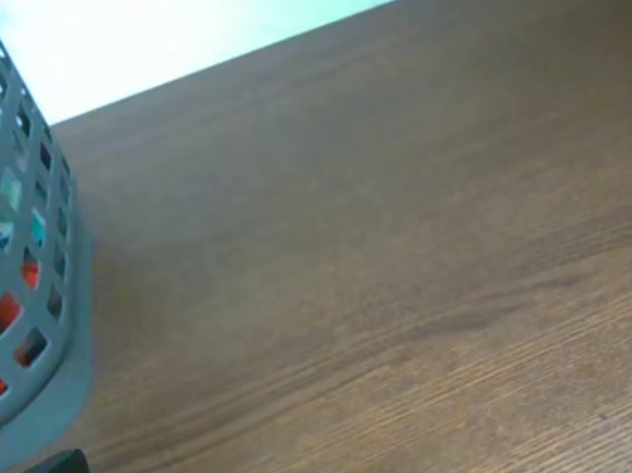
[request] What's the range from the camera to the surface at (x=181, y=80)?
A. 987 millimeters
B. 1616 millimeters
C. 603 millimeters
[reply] C.
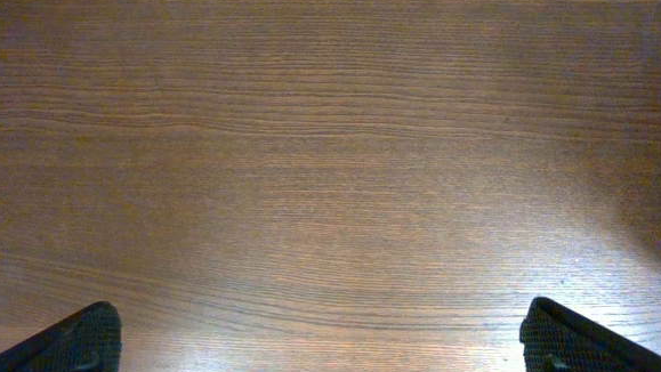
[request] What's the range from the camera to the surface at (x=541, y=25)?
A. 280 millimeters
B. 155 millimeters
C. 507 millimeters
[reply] A.
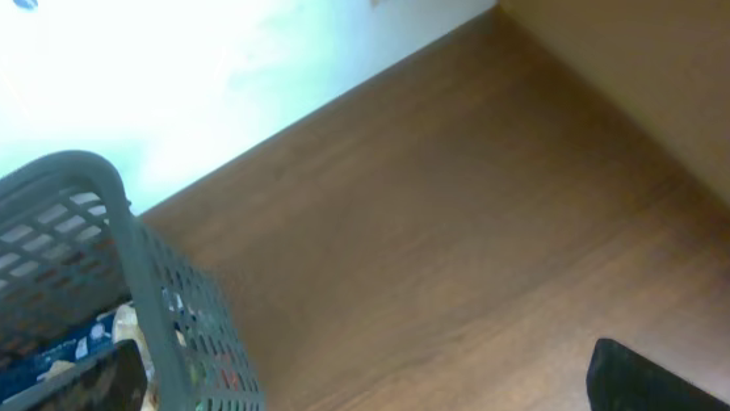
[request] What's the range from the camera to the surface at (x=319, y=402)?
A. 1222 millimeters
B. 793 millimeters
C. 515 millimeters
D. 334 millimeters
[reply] C.
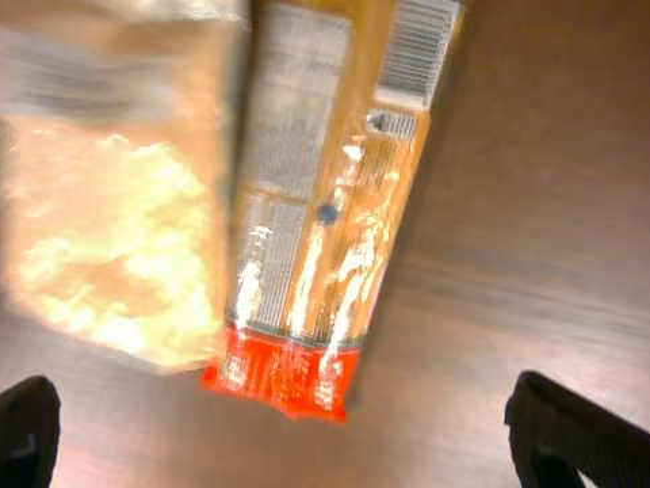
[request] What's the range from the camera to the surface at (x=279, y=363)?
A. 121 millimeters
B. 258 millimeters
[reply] B.
